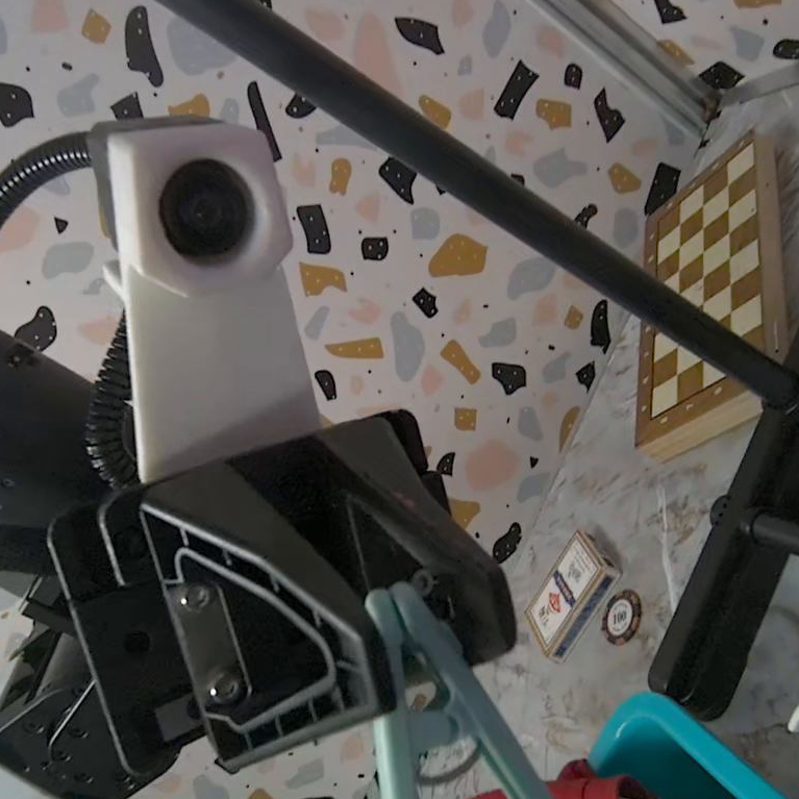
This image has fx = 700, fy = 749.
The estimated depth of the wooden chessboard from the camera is 564 mm.
